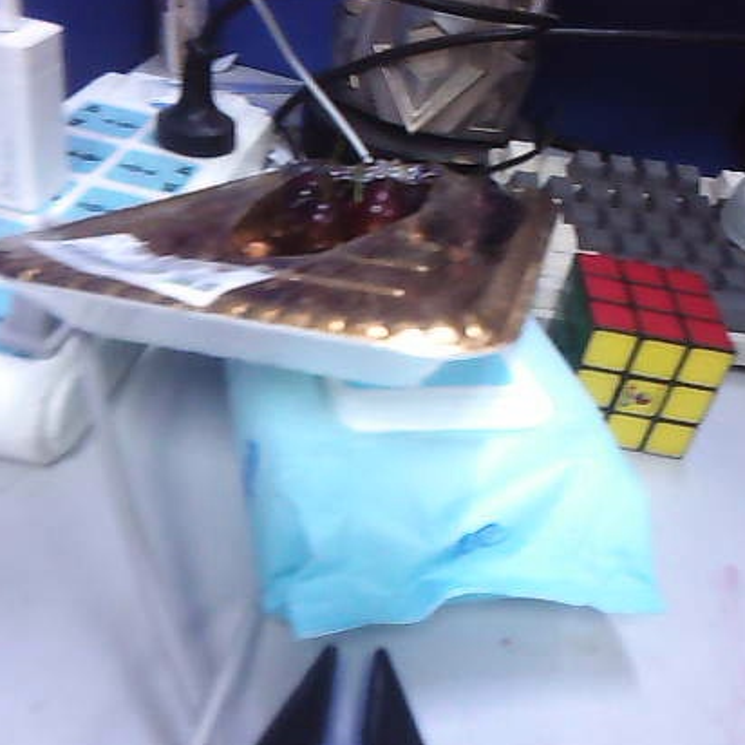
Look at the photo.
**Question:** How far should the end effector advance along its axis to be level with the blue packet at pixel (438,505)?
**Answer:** 11.1 cm

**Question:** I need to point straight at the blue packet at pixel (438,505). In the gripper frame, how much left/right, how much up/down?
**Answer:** right: 0.9 cm and down: 7.5 cm

